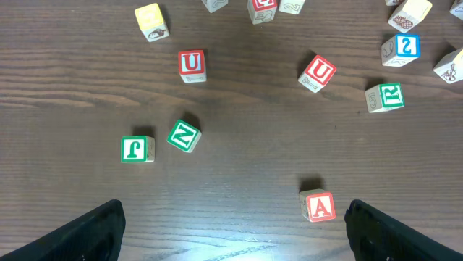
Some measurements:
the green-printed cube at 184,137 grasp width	1.3 in
